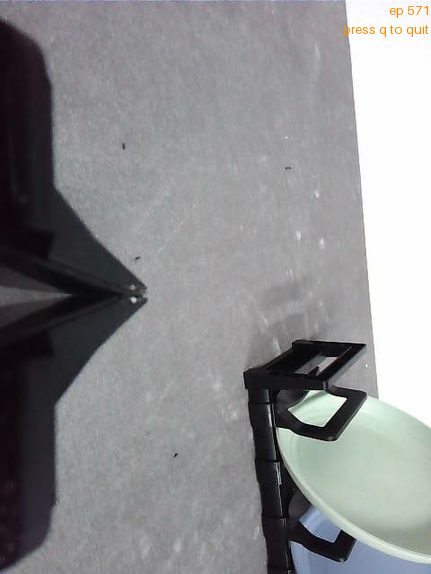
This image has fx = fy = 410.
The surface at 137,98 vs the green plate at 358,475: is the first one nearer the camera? Yes
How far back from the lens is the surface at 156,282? Approximately 287 millimeters
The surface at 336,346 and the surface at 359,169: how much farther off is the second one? Approximately 245 millimeters
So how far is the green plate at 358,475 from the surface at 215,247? Approximately 246 millimeters
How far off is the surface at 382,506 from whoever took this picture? Approximately 347 millimeters
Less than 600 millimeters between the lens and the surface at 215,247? Yes
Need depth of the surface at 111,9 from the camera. Approximately 259 millimeters
